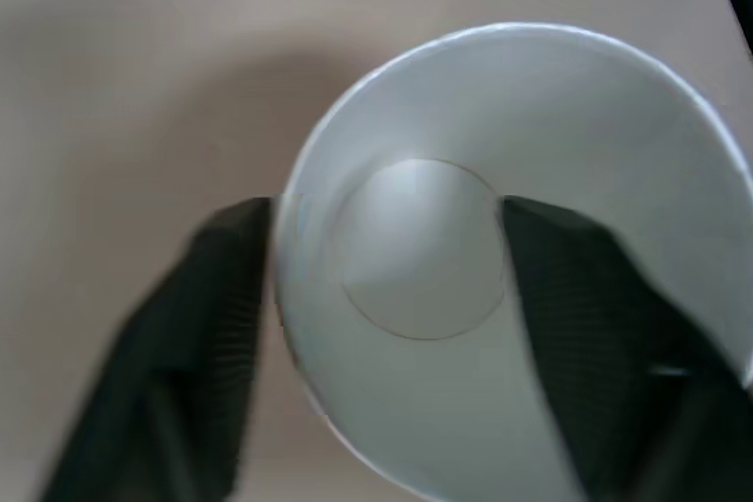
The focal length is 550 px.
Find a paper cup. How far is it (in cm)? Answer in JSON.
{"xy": [556, 115], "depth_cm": 10.7}
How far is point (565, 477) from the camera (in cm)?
8.2
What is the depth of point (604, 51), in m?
0.09
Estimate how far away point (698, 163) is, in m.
0.09
